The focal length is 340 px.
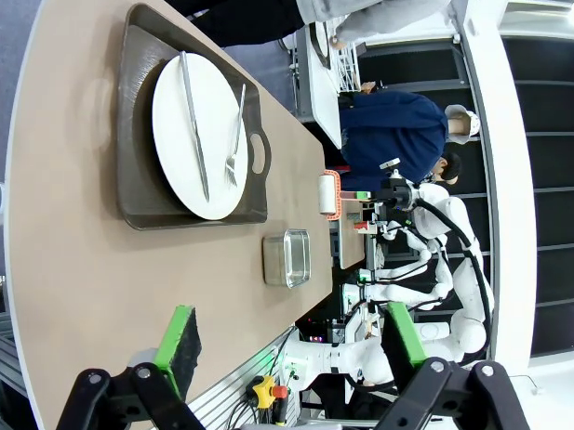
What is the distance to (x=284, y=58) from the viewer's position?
305.6 centimetres

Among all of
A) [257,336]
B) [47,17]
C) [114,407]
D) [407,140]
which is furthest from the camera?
[407,140]

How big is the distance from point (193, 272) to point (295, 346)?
2.616ft

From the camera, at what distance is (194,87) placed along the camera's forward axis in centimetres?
47.2

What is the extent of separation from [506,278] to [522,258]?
31.1 cm

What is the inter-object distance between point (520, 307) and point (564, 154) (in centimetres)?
200.5

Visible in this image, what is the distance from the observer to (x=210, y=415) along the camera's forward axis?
0.690 metres

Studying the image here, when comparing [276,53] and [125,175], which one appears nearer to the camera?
[125,175]

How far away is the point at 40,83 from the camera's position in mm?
244

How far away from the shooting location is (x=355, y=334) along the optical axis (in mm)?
2433

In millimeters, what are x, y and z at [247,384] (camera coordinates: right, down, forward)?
(-112, 487, 881)

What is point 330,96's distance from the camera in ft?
5.455

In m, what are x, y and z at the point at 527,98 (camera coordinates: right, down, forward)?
(3.061, -1.487, 3.347)

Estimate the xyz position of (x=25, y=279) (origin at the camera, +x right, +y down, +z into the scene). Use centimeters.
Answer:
(-22.7, 5.5, 22.8)

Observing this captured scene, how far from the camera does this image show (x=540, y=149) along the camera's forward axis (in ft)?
10.846

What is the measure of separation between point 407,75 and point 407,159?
288.1cm

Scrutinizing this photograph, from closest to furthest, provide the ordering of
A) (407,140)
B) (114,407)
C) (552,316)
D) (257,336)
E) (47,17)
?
(114,407)
(47,17)
(257,336)
(407,140)
(552,316)

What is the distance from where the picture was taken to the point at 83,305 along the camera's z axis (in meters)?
0.286

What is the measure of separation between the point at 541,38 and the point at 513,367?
439.9 centimetres

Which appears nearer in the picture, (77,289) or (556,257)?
(77,289)

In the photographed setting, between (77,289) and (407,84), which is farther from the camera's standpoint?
(407,84)

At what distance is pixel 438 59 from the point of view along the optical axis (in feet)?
13.044

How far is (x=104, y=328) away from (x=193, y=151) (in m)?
0.272
